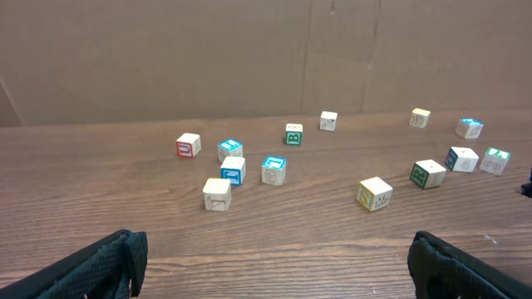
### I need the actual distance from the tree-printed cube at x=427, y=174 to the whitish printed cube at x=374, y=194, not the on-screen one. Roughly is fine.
The distance is about 11 cm.

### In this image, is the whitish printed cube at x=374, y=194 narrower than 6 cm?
yes

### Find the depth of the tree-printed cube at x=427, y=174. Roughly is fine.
39 cm from the camera.

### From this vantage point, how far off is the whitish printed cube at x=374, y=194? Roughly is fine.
I'd say 34 cm.

